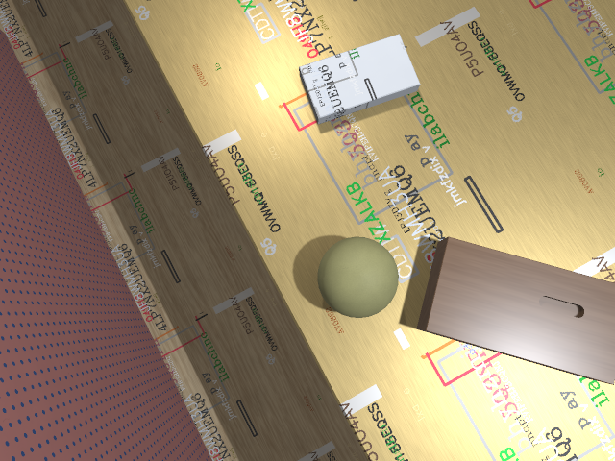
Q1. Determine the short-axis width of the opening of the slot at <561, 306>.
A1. 1.0 cm

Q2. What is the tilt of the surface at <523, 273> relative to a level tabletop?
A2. 0°

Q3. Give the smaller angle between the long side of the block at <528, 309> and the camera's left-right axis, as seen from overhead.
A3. 16°

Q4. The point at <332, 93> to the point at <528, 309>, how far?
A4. 25.2 cm

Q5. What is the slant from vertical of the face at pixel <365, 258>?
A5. 68°

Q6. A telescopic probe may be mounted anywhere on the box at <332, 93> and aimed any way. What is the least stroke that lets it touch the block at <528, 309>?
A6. 14.1 cm

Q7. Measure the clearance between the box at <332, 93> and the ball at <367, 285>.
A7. 11.7 cm

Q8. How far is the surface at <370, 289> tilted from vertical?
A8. 66°

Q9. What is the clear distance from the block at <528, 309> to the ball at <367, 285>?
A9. 3.1 cm

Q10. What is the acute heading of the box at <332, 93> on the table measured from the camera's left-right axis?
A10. 20°

